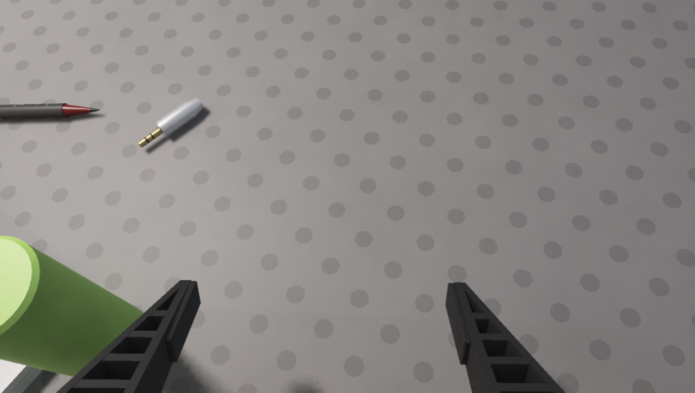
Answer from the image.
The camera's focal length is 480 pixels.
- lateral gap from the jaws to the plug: 8.5 cm left.
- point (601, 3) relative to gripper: 16.1 cm right, 7.0 cm up and 18.4 cm forward.
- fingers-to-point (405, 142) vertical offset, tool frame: 1.1 cm up.
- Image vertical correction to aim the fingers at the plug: Up.
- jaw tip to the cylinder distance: 8.4 cm.
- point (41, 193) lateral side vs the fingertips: Left.
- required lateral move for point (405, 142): Right.
